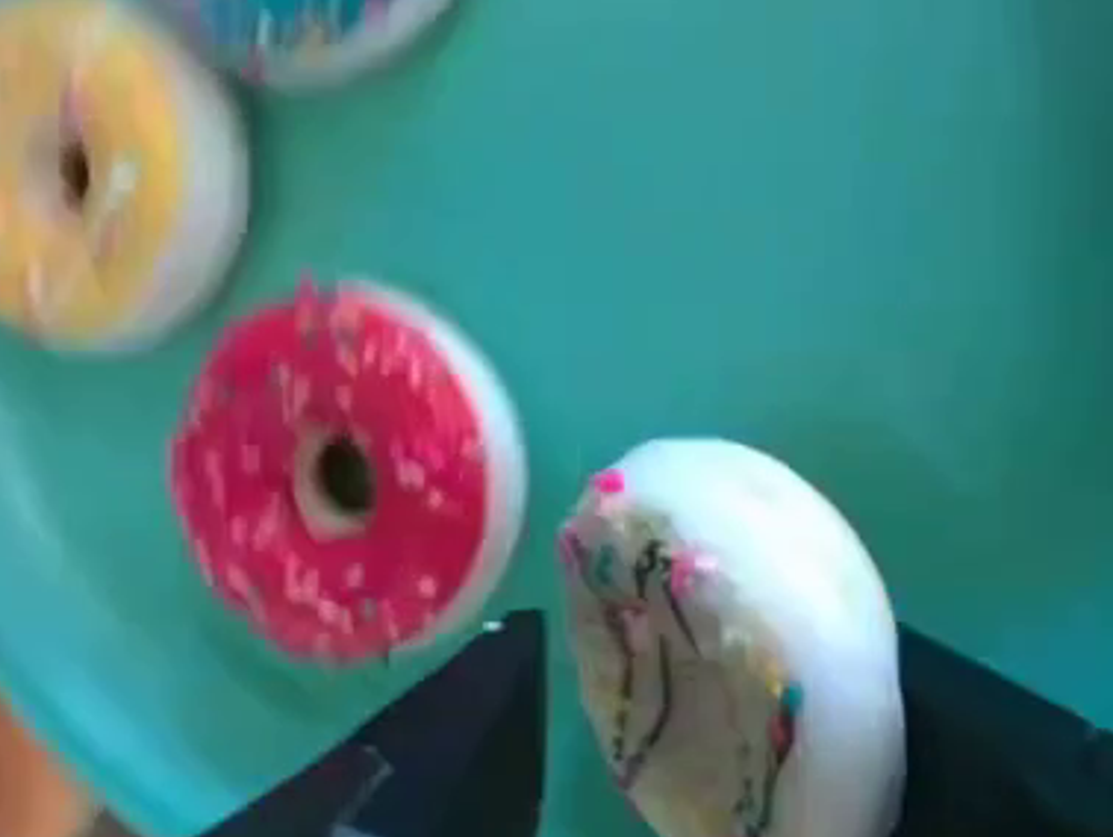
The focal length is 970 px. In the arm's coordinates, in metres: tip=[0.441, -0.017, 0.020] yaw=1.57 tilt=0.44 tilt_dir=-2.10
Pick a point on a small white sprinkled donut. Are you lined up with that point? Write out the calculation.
Small white sprinkled donut: at (734, 667)
Spot straight below the gripper: (713, 668)
Error right in the image ≈ 0.009 m
Error up in the image ≈ 0.008 m
Image right, in the arm's axes = (cos(yaw), sin(yaw)) = (cos(1.57), sin(1.57)) = (0.001, 1.000)
Image up, in the arm's axes = (-sin(yaw), cos(yaw)) = (-1.000, 0.001)
Move = error right · image right + error up · image up = 0.009 · (0.001, 1.000) + 0.008 · (-1.000, 0.001) = (-0.008, 0.009) m
Target = tip + move = (0.441, -0.017) + (-0.008, 0.009) = (0.433, -0.008) m
Distance to move = √((-0.008)² + 0.009²) = 0.012 m
Lined up (within 0.02 m)? 0.012 < 0.02, so yes
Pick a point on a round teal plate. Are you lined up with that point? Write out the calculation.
Round teal plate: at (1067, 325)
Spot straight below the gripper: (713, 668)
Error right in the image ≈ 0.035 m
Error up in the image ≈ 0.039 m
Image right, in the arm's axes = (cos(yaw), sin(yaw)) = (cos(1.57), sin(1.57)) = (0.001, 1.000)
Image up, in the arm's axes = (-sin(yaw), cos(yaw)) = (-1.000, 0.001)
Move = error right · image right + error up · image up = 0.035 · (0.001, 1.000) + 0.039 · (-1.000, 0.001) = (-0.039, 0.035) m
Target = tip + move = (0.441, -0.017) + (-0.039, 0.035) = (0.402, 0.018) m
Distance to move = √((-0.039)² + 0.035²) = 0.052 m
Lined up (within 0.02 m)? 0.052 ≥ 0.02, so no
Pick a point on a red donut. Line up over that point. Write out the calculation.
Red donut: at (337, 478)
Spot straight below the gripper: (713, 668)
Error right in the image ≈ -0.053 m
Error up in the image ≈ 0.019 m
Image right, in the arm's axes = (cos(yaw), sin(yaw)) = (cos(1.57), sin(1.57)) = (0.001, 1.000)
Image up, in the arm's axes = (-sin(yaw), cos(yaw)) = (-1.000, 0.001)
Move = error right · image right + error up · image up = -0.053 · (0.001, 1.000) + 0.019 · (-1.000, 0.001) = (-0.019, -0.053) m
Target = tip + move = (0.441, -0.017) + (-0.019, -0.053) = (0.422, -0.070) m
Distance to move = √((-0.019)² + (-0.053)²) = 0.056 m
Lined up to begin with (within 0.02 m)? 0.056 ≥ 0.02, so no
